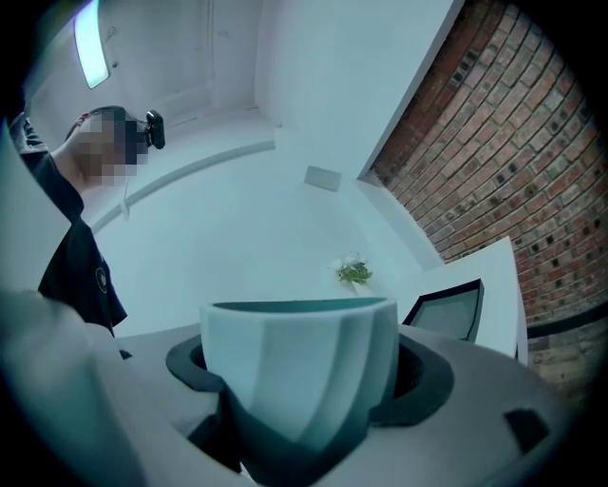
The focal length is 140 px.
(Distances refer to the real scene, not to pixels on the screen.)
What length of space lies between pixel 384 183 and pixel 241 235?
0.879m

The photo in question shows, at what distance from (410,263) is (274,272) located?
695 mm

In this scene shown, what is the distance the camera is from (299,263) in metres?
0.670

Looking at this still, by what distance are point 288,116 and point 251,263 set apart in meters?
1.211

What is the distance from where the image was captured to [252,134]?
979mm

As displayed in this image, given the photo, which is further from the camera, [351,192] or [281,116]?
[281,116]

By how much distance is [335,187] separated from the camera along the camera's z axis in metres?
0.886

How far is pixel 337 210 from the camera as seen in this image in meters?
0.848

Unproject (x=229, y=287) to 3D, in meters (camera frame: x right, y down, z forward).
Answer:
(-0.326, 0.188, 0.567)

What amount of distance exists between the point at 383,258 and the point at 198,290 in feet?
3.127

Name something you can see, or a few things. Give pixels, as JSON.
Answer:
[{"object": "cup", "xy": [286, 353]}]

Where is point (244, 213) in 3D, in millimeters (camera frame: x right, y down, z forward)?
(-325, -166, 734)

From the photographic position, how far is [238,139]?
0.933 m

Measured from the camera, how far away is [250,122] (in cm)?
107.8

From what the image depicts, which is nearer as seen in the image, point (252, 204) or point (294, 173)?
point (252, 204)

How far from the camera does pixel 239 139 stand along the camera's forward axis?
933 millimetres

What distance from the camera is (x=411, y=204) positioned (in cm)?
69.1

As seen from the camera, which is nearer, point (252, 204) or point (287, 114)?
point (252, 204)
